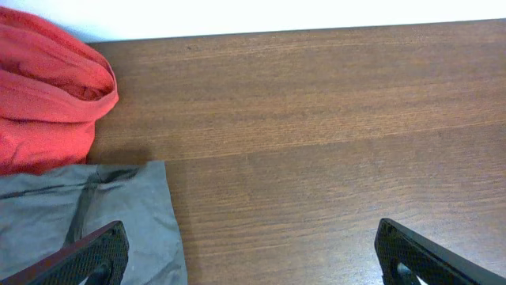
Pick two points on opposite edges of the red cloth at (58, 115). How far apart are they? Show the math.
Real size ≈ 14.1 cm
Endpoints: (58, 28), (58, 165)
Apparent size = 165 - 28 = 137 px
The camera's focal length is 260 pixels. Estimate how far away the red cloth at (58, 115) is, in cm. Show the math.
Distance from the camera = focal length × real size / apparent size = 260 × 14.1 / 137 = 26.8 cm
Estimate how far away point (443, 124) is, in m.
0.324
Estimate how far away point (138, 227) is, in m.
0.233
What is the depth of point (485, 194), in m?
0.313
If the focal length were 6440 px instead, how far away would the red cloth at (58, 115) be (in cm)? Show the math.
Distance from the camera = focal length × real size / apparent size = 6440 × 14.1 / 137 = 662.8 cm
